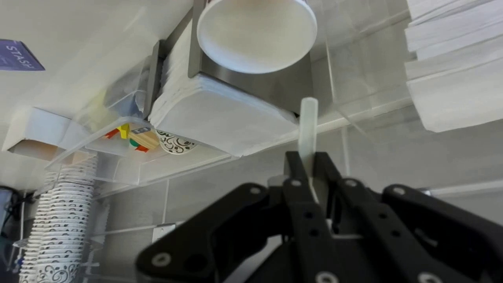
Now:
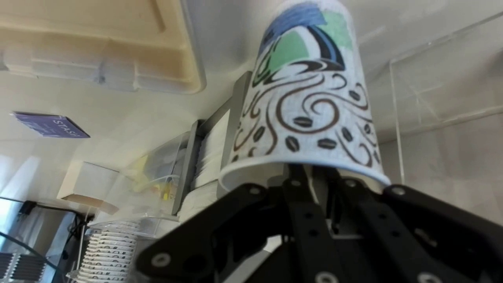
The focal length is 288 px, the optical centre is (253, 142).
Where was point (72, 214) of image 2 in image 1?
[7, 191]
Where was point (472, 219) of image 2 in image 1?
on the gripper
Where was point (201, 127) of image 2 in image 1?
[163, 46]
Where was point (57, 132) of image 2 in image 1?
[8, 63]
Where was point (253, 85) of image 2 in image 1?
out of view
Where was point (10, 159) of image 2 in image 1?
out of view
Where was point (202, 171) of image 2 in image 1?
[167, 81]
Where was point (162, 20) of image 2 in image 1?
out of view
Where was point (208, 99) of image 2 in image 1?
[169, 14]
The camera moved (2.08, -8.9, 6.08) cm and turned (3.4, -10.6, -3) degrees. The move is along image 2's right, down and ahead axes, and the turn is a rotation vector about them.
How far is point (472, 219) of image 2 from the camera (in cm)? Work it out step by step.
Match in image 1: it moves with the camera, so can't triangulate
Depth ≈ 10.2 cm
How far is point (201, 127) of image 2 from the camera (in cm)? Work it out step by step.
Match in image 1: (163, 46)
Lens distortion: small
Without the rotation = (163, 46) rotated by (-3.4, 10.6, 3) degrees = (224, 65)
Disparity in y = 65 - 127 = -62 px
Pixels from centre = 65 - 142 = -77 px
Depth = (focal length · move down - pixels from centre · move ahead) / disparity = (288 · (-8.9) - (-77) · 6.08) / (-62) = (-2563.2 - (-468.16)) / (-62) = -2095.04 / (-62) = 33.8 cm
